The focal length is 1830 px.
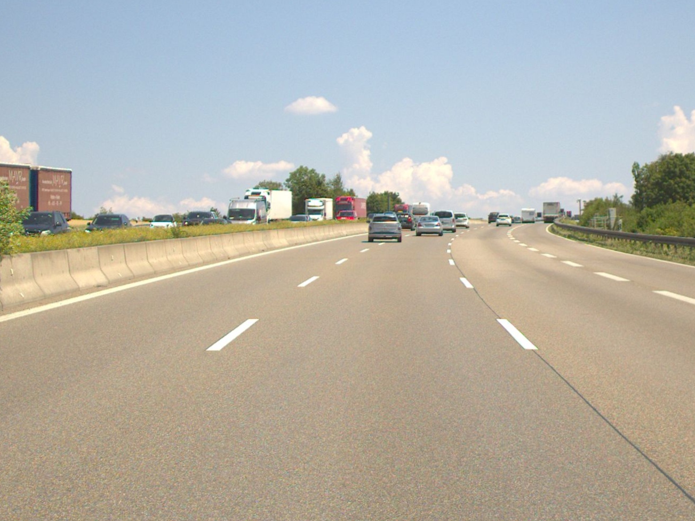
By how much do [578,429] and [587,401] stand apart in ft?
6.77

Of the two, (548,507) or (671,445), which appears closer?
(548,507)

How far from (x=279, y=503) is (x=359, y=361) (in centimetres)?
912

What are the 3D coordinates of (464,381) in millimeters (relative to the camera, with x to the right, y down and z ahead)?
(1071, 1096, 16652)

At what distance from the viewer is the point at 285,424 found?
13.2m

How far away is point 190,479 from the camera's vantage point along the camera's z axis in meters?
10.6

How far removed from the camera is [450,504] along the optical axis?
9.60 m

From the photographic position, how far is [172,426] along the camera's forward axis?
13024 millimetres

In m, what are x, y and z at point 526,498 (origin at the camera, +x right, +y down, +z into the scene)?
(0.97, 1.28, 9.92)

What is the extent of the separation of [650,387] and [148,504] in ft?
24.8

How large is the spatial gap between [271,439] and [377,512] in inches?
120

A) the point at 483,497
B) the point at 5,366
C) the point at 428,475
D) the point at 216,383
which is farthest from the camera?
the point at 5,366

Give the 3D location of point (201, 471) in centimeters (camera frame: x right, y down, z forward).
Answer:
(-86, 123, 1080)

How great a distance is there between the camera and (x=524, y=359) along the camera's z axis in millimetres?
19325

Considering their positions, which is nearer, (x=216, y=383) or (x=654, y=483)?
(x=654, y=483)

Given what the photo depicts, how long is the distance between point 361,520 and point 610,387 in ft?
23.9

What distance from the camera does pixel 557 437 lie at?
12.5m

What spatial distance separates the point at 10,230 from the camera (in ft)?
87.7

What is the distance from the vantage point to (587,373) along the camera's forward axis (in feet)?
57.6

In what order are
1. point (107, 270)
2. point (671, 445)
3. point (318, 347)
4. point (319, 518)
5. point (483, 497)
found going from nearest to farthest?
point (319, 518), point (483, 497), point (671, 445), point (318, 347), point (107, 270)

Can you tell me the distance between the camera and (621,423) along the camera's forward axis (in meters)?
13.4

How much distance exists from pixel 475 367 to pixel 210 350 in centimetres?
347

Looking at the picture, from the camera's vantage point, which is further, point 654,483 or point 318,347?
point 318,347
